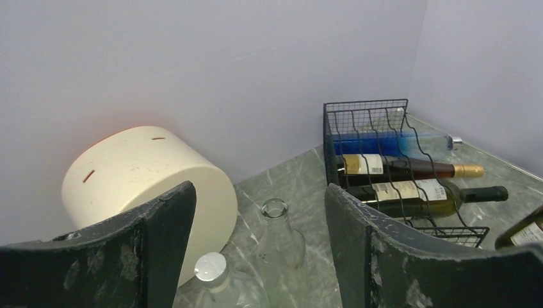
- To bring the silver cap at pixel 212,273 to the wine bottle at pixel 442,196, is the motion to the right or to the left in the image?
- right
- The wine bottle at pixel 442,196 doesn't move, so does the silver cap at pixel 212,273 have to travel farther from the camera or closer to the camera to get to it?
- farther
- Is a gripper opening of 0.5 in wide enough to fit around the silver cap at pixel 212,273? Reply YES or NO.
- NO
